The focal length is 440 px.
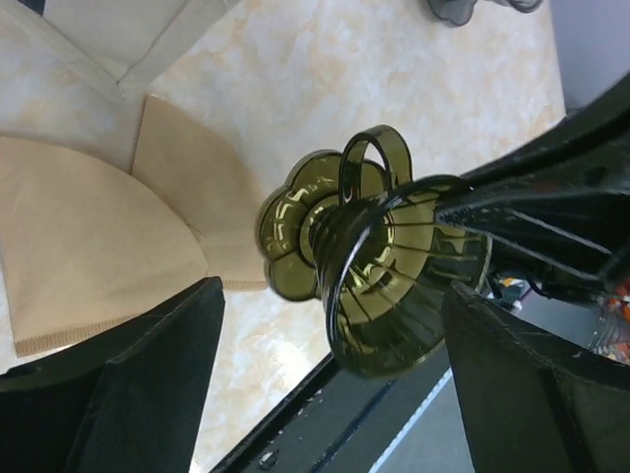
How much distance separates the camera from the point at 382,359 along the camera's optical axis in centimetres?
20.9

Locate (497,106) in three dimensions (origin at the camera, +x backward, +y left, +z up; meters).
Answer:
(-0.502, -0.210, 0.149)

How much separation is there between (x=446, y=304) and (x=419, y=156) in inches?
12.15

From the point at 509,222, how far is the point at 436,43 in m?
0.290

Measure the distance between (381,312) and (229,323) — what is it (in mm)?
133

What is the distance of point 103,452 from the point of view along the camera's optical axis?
0.075 meters

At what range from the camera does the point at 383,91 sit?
0.389 metres

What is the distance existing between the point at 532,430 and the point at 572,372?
0.048 feet

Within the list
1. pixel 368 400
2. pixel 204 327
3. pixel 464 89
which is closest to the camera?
pixel 204 327

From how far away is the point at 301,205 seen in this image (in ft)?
0.738

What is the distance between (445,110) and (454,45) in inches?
2.59

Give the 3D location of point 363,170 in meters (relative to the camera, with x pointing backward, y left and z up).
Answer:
(-0.199, -0.022, 0.030)

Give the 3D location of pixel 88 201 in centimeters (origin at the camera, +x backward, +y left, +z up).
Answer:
(-25.0, 12.7, 1.9)

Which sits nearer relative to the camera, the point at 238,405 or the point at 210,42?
the point at 210,42

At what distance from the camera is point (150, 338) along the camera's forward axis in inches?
3.72

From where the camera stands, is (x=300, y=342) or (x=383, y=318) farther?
(x=300, y=342)

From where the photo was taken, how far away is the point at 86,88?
249mm

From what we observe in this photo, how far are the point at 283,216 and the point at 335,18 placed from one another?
0.206 meters

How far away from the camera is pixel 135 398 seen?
8.6cm

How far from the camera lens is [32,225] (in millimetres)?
237

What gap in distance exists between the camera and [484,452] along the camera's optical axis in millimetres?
105

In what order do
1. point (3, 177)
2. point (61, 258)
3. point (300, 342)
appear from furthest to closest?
point (300, 342) → point (61, 258) → point (3, 177)

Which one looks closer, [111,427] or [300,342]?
[111,427]
